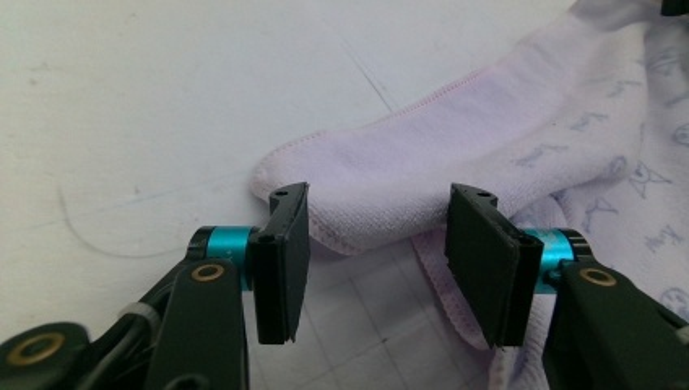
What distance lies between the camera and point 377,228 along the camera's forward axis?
110 millimetres

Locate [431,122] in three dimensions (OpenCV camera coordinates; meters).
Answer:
(0.045, -0.036, 0.180)

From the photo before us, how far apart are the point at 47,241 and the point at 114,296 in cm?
3.0

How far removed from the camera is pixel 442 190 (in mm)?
121

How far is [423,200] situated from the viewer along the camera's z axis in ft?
0.380

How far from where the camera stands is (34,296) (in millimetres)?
102

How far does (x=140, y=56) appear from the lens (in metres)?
0.166

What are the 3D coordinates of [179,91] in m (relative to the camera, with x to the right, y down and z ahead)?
(-0.074, -0.046, 0.159)

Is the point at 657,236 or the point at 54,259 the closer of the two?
the point at 54,259

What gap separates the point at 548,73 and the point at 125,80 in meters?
0.244

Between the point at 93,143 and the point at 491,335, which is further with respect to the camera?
the point at 93,143

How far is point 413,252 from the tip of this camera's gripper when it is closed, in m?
0.027

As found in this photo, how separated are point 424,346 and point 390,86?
5.28 inches

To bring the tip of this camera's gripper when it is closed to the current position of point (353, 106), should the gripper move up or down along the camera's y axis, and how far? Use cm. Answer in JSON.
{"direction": "up", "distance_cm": 5.1}

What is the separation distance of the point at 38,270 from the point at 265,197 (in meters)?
0.072

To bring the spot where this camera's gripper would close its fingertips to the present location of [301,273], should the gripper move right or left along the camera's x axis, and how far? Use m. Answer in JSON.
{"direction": "left", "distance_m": 0.021}

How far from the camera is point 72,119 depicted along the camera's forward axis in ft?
0.453

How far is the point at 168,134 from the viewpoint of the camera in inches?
5.69

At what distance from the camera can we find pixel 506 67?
0.730ft

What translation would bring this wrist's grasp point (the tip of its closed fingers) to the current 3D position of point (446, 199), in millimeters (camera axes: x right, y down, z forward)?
(24, -5, 6)

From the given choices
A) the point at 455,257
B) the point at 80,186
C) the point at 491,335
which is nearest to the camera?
the point at 491,335

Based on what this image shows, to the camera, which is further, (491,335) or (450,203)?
(450,203)

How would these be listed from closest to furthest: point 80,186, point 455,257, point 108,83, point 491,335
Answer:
1. point 491,335
2. point 455,257
3. point 80,186
4. point 108,83

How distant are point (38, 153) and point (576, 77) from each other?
291 mm

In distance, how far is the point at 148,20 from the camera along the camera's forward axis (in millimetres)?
181

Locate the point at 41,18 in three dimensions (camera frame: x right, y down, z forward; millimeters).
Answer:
(-142, -82, 165)

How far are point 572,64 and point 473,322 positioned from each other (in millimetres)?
211
